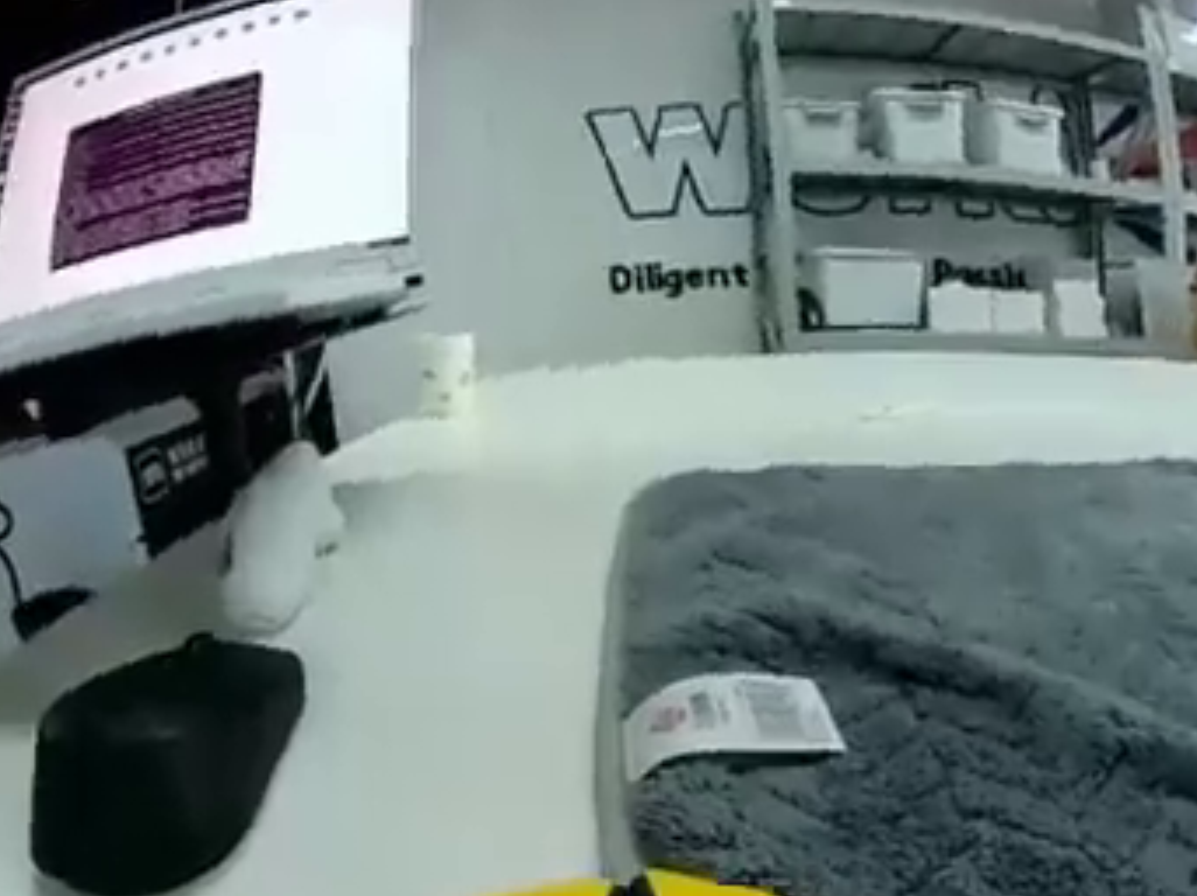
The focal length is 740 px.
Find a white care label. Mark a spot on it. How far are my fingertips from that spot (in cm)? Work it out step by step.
Where the fingertips would meet: at (605, 832), depth ≈ 12.4 cm
White care label: at (733, 722), depth ≈ 16.9 cm
Ahead = object depth − fingertip depth = 16.9 − 12.4 = 4.5 cm
Right of the fingertips ≈ 2.9 cm
Down from the fingertips ≈ -0.9 cm
Distance = √(ahead² + right² + down²) = √(4.5² + 2.9² + (-0.9)²) = 5.4 cm
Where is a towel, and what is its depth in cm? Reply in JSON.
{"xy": [1132, 673], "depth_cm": 17.0}
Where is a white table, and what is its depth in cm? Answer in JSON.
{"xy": [449, 603], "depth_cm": 27.1}
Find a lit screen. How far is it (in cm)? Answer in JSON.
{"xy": [204, 148], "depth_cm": 38.1}
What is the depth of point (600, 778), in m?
0.165
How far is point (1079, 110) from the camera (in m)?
2.343
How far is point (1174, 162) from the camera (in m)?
1.826
